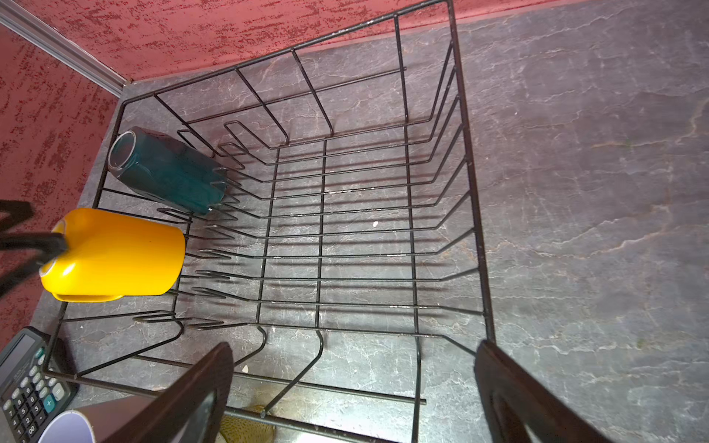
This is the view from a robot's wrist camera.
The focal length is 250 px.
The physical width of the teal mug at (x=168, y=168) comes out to 76 millimetres.
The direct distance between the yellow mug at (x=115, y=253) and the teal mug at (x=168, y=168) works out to 103 millimetres.
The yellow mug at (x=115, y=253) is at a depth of 248 millimetres.
